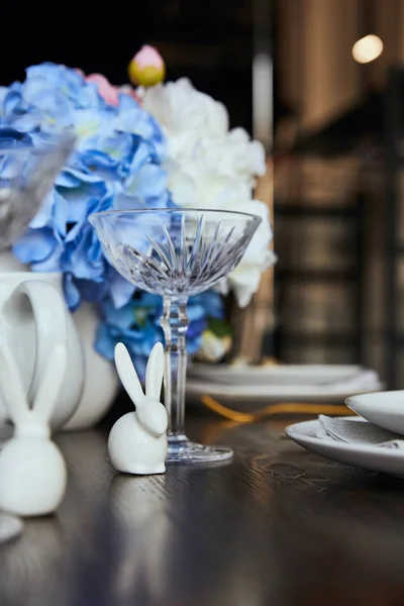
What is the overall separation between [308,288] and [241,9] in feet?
6.04

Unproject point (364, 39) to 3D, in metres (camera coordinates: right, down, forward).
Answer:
(0.99, -1.61, 5.55)

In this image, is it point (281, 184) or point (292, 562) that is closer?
point (292, 562)

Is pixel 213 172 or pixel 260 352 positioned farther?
pixel 260 352

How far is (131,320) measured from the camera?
0.86 meters

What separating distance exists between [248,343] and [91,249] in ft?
1.83

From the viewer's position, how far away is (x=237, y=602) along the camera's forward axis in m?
0.34

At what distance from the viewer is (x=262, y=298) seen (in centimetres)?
507

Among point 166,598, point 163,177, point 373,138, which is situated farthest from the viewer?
point 373,138

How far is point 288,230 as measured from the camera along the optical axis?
5.07 metres

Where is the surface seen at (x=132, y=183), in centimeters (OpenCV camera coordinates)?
(-6, -11, 82)

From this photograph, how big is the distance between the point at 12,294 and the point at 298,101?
5476 mm

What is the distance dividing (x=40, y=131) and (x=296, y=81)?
5.68 meters

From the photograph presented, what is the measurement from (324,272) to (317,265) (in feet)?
0.29

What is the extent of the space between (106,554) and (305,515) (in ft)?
0.40

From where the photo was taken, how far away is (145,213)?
2.15 ft

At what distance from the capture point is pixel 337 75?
5.79 metres

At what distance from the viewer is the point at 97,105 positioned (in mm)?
846

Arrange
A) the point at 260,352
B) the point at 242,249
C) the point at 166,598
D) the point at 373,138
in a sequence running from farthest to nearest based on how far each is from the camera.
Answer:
the point at 373,138, the point at 260,352, the point at 242,249, the point at 166,598

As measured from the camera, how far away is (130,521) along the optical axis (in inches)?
18.7

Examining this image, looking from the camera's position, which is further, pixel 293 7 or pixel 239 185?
pixel 293 7

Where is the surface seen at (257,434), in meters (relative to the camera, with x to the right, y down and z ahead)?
(0.05, 0.12, 0.83)

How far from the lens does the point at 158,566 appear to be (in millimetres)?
387
